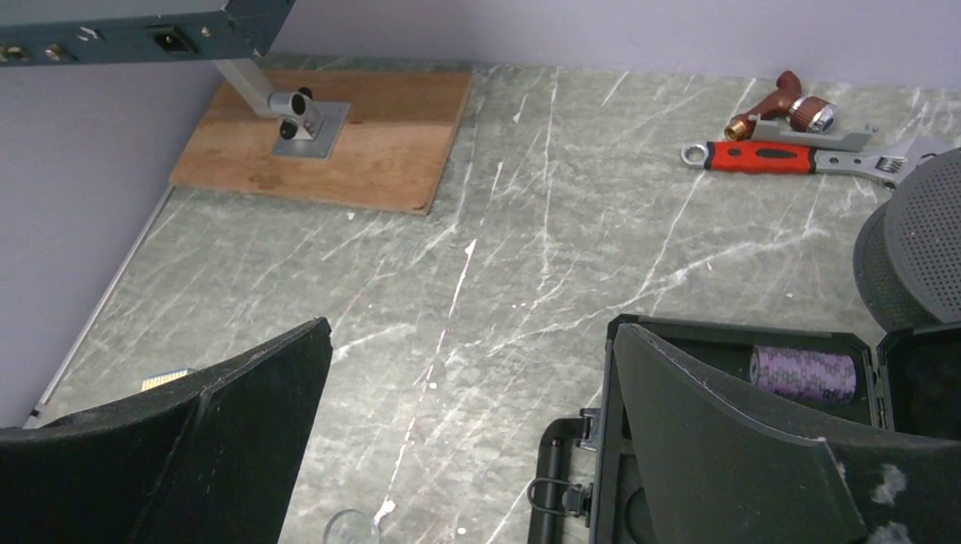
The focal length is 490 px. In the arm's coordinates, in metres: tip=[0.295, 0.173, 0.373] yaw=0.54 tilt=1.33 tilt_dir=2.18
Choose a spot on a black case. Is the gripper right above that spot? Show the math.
Black case: at (722, 345)
Going straight down, the gripper lands at: (579, 445)
Gap right in the picture ≈ 0.129 m
Gap up in the picture ≈ 0.080 m
Picture right, in the arm's axes = (cos(yaw), sin(yaw)) = (cos(0.54), sin(0.54)) = (0.858, 0.514)
Picture up, in the arm's axes = (-sin(yaw), cos(yaw)) = (-0.514, 0.858)
Move = gap right * picture right + gap up * picture up = 0.129 * (0.858, 0.514) + 0.080 * (-0.514, 0.858) = (0.070, 0.135) m
Goal = tip + move = (0.295, 0.173) + (0.070, 0.135) = (0.365, 0.308) m
Length of the move = sqrt(0.070^2 + 0.135^2) = 0.152 m
Lined up (within 0.02 m)? 0.152 >= 0.02, so no
